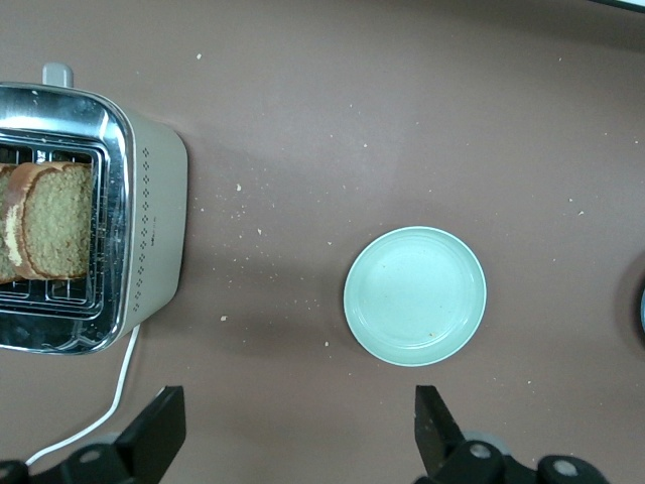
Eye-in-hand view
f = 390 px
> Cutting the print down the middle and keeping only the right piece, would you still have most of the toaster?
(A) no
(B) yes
(A) no
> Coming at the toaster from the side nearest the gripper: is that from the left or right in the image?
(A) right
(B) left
(A) right
